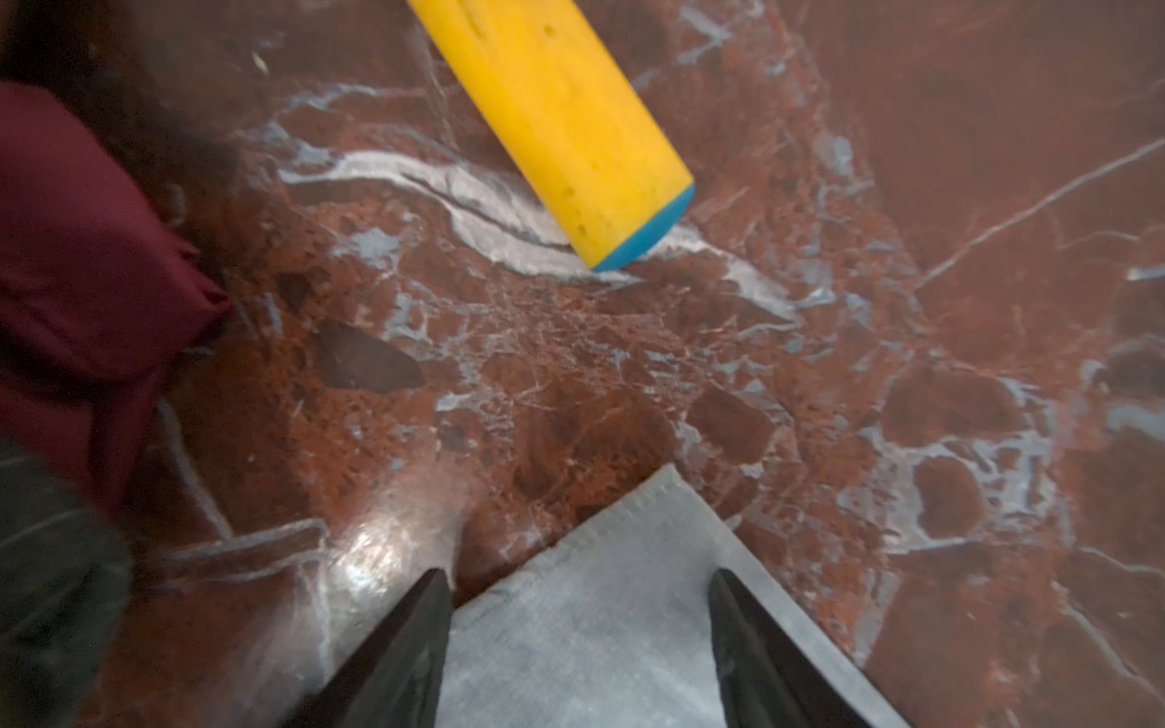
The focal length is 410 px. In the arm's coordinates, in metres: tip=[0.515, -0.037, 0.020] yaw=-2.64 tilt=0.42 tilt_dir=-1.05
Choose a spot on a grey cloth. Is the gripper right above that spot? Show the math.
Grey cloth: pixel (580, 645)
Spot straight below the gripper: (577, 588)
Gap right in the image ≈ 0.001 m
Gap up in the image ≈ -0.014 m
Image right, in the arm's axes = (cos(yaw), sin(yaw)) = (cos(-2.64), sin(-2.64)) = (-0.877, -0.481)
Image up, in the arm's axes = (-sin(yaw), cos(yaw)) = (0.481, -0.877)
Move = gap right * image right + gap up * image up = 0.001 * (-0.877, -0.481) + (-0.014) * (0.481, -0.877) = (-0.008, 0.012) m
Goal = tip + move = (0.515, -0.037) + (-0.008, 0.012) = (0.507, -0.025) m
Distance to move = sqrt((-0.008)^2 + 0.012^2) = 0.014 m
Lined up (within 0.02 m)? 0.014 < 0.02, so yes
